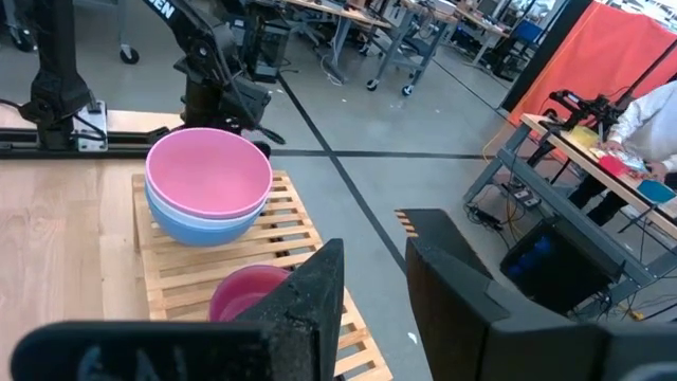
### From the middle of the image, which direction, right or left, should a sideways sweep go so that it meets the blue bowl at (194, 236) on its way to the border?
left

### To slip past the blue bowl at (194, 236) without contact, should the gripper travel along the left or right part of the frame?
right

